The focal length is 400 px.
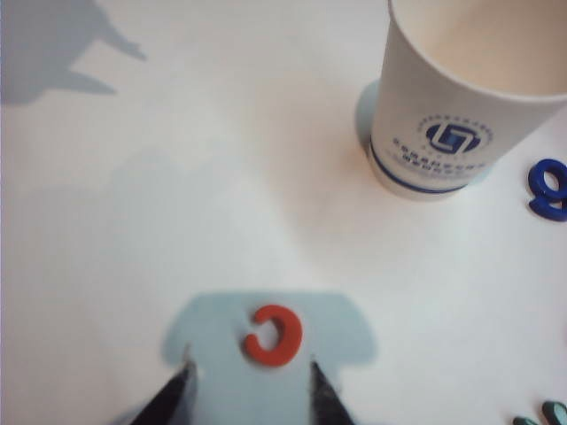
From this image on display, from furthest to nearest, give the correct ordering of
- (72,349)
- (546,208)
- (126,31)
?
1. (126,31)
2. (546,208)
3. (72,349)

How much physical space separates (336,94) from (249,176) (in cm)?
7.1

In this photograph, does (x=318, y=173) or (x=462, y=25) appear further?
(x=318, y=173)

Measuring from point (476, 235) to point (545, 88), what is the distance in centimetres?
6.9

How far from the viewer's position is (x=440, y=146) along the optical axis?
0.150 metres

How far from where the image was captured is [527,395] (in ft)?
0.527

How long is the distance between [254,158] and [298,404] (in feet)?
0.376

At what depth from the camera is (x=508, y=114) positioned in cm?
12.4

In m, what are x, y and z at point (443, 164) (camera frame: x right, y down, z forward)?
(0.061, -0.019, 0.160)

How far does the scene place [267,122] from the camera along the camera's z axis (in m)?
0.215

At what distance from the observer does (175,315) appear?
0.170 metres

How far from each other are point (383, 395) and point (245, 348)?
0.188 feet

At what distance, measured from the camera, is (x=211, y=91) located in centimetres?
22.3

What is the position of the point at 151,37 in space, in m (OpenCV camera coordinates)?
(-0.081, -0.102, 0.239)

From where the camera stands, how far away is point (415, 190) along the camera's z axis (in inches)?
7.38

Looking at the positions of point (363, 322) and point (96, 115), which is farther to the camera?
point (96, 115)

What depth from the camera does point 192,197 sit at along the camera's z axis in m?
0.194

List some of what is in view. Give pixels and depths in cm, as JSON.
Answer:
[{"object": "paper cup", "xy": [461, 98], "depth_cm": 12.3}]
